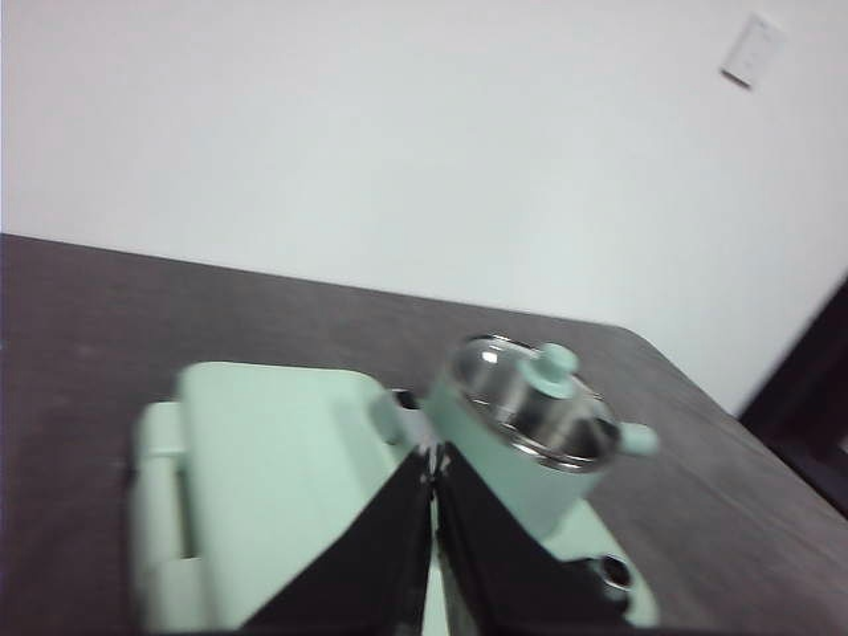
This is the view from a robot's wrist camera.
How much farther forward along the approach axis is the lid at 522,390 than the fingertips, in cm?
About 32cm, forward only.
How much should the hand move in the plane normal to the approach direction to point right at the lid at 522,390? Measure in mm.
You'd move 69mm right and 149mm down.
